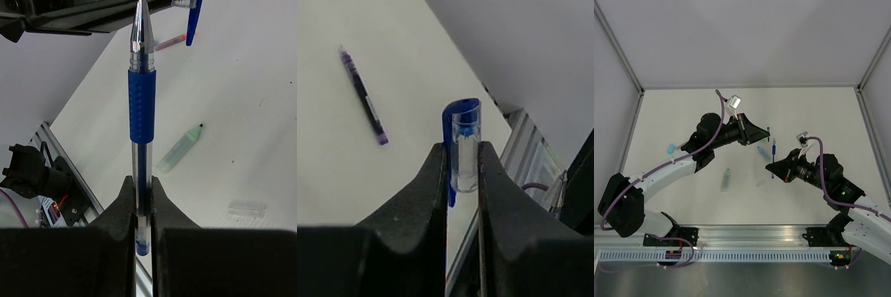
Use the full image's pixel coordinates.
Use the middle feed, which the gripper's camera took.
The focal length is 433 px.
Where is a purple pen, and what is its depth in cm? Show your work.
Position in the image: (363, 97)
Opposite edges: (341, 47), (385, 145)
Apparent size = √((385 - 341)² + (145 - 47)²) = 107 px
True size ≈ 12.3 cm
Distance = focal length · true size / apparent size = 433 · 12.3 / 107 = 49.8 cm
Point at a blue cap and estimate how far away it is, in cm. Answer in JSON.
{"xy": [462, 146], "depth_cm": 14.0}
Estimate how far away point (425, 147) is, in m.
0.550
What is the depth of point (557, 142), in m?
0.812
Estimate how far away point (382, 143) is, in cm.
49.1
